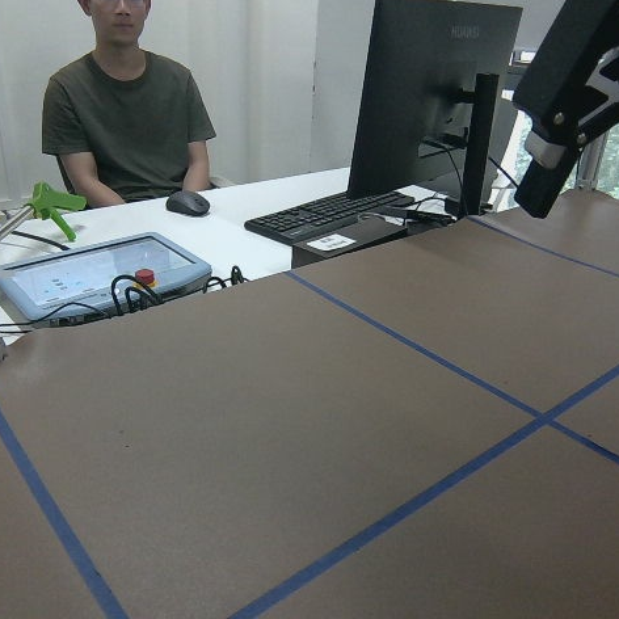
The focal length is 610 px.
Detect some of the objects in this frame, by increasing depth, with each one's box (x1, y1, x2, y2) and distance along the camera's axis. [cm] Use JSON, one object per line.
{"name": "green clamp", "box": [28, 181, 87, 243], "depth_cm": 115.6}
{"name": "black keyboard", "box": [244, 191, 413, 245], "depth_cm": 133.8}
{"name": "black computer mouse", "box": [165, 190, 210, 216], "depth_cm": 136.0}

